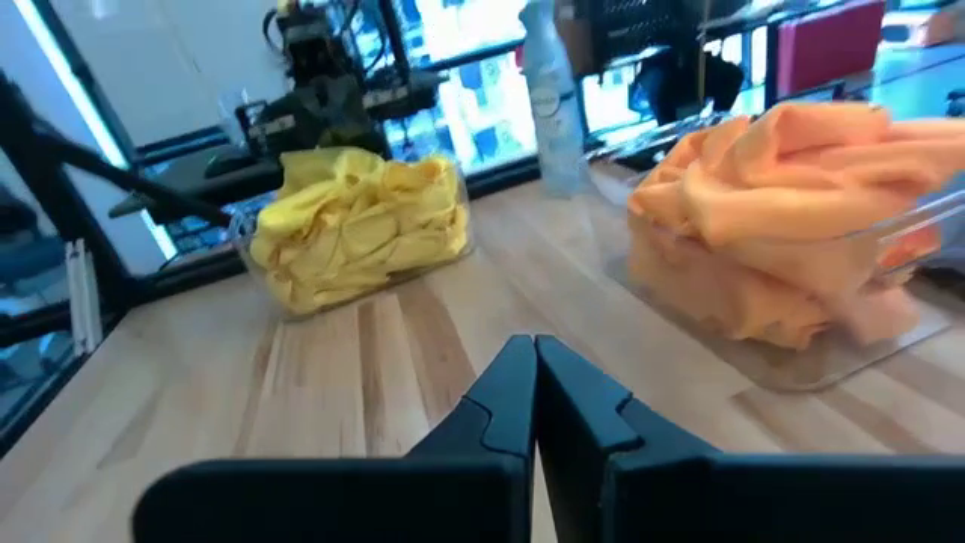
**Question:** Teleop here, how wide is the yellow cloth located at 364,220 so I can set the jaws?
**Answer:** roughly 153 millimeters

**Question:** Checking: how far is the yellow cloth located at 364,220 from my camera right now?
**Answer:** About 494 millimeters.

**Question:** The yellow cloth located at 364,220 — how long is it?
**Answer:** Maybe 219 millimeters.

